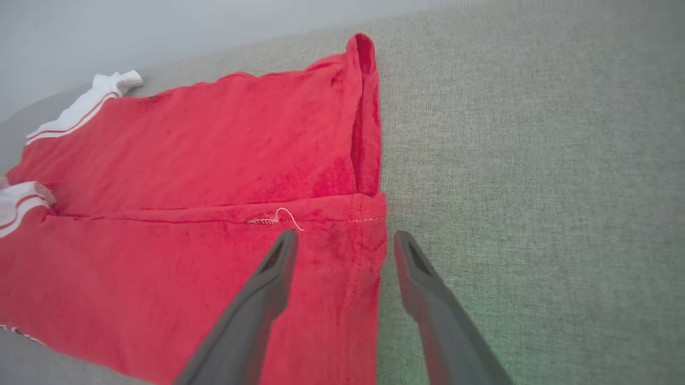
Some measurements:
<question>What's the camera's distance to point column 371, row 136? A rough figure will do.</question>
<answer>approximately 17 centimeters</answer>
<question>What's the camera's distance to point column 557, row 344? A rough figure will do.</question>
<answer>approximately 11 centimeters</answer>
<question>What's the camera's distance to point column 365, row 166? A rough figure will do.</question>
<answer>approximately 16 centimeters</answer>
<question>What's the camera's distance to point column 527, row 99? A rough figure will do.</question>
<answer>approximately 16 centimeters</answer>
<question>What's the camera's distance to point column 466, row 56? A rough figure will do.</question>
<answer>approximately 18 centimeters</answer>
